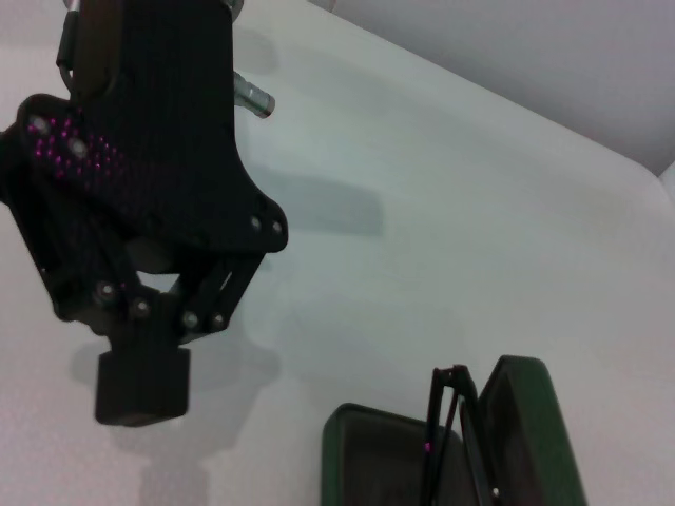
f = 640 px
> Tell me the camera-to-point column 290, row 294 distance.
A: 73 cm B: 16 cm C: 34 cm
C
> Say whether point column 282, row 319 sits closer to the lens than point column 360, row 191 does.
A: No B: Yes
B
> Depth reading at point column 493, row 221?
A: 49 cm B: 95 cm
A
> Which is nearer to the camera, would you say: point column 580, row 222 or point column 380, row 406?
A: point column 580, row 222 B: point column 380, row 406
B
